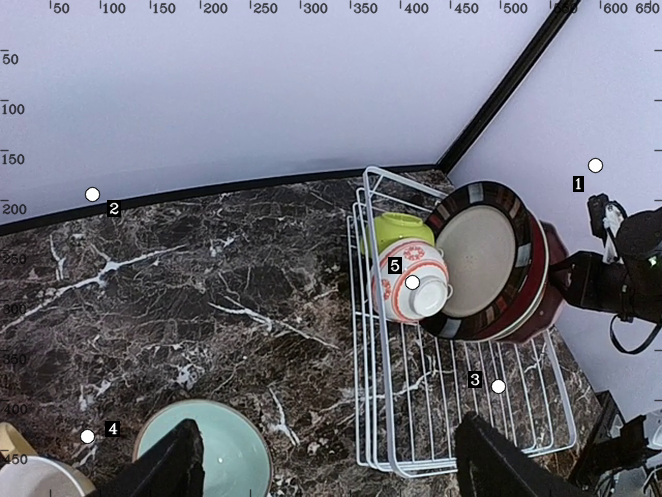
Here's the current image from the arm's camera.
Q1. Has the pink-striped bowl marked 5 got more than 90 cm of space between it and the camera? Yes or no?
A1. no

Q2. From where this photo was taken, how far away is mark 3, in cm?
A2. 49.9

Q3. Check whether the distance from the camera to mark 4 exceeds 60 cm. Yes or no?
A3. no

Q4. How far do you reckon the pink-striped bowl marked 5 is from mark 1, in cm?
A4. 56.3

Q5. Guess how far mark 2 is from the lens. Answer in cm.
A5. 41.8

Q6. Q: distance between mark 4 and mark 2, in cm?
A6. 31.6

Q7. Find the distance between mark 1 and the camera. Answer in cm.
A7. 59.1

